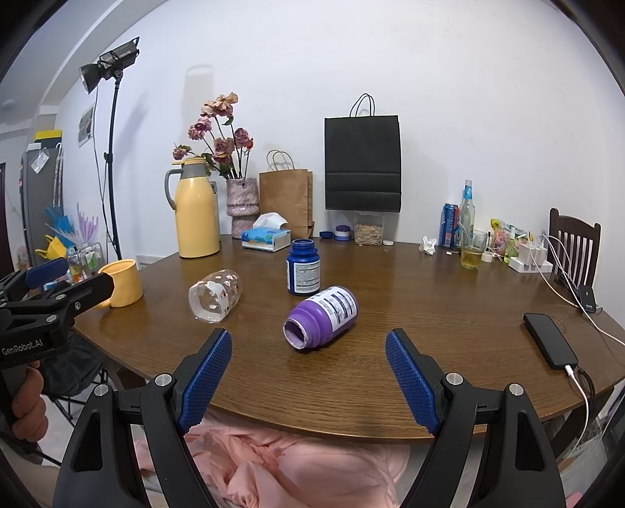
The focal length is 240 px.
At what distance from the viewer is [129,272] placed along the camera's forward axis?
0.387m

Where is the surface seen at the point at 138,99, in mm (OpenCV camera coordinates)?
(-1056, -1023, 926)

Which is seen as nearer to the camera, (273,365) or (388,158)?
(273,365)

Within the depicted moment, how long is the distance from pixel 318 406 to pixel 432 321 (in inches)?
9.56

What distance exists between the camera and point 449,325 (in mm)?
336

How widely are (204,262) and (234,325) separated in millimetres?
367

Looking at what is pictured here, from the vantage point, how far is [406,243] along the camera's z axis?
84.9cm

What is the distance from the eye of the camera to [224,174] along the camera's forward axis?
838mm

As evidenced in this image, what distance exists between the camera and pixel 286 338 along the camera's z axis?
0.327 metres

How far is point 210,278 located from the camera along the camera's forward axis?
367 mm

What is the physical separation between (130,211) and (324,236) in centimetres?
123.0

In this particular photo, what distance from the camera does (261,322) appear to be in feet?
1.191

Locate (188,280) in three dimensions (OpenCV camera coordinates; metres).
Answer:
(-0.285, 0.036, 0.520)

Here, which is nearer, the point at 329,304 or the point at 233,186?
the point at 329,304

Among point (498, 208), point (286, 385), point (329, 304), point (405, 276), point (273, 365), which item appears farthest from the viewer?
point (498, 208)

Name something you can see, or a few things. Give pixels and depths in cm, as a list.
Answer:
- purple bottle (321, 317): 28.3 cm

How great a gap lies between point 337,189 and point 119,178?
141.7 centimetres

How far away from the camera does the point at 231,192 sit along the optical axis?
85.1 cm
